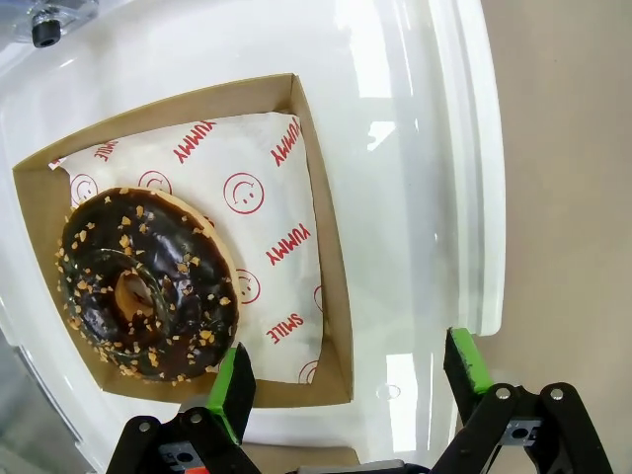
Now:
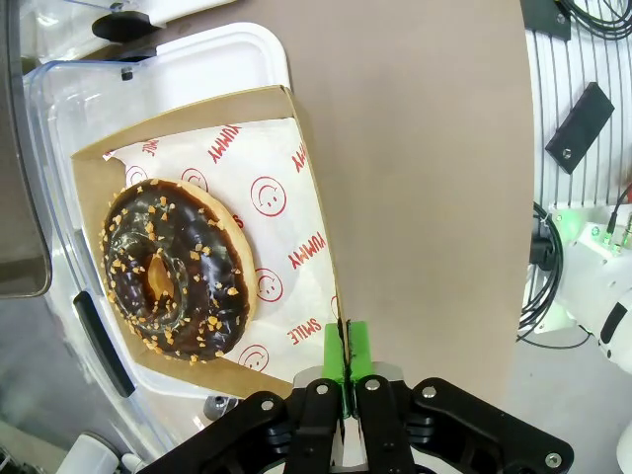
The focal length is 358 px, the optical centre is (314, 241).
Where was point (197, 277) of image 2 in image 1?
moved
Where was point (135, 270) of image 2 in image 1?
moved
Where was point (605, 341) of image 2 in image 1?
out of view
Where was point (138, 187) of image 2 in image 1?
moved
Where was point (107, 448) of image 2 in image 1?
out of view
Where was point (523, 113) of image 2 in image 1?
out of view
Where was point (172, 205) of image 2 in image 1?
moved
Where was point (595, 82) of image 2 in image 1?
out of view
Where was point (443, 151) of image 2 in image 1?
out of view
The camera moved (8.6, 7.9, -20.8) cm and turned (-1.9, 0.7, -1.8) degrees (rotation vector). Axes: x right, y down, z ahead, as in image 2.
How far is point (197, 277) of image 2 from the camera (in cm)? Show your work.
Same point in image 1: it moved, so can't triangulate
Estimated depth ≈ 13.6 cm
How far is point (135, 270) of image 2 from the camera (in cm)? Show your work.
Same point in image 1: it moved, so can't triangulate
Estimated depth ≈ 14.9 cm
